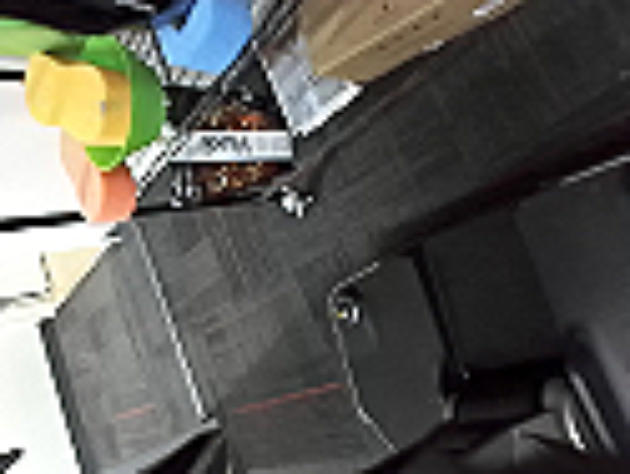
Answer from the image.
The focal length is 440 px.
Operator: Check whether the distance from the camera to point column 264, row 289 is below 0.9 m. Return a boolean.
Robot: False
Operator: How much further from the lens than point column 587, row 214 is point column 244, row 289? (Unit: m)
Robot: Approx. 0.93 m.
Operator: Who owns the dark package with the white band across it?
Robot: I can't tell who owns it from a photo.
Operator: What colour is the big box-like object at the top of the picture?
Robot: It is a light brown or tan colour.
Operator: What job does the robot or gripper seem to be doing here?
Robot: It isn't clear what the task is, as the view just shows a dark surface with assorted items on it and nothing plainly being handled.
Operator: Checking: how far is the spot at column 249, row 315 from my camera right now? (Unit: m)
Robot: Approx. 1.50 m.
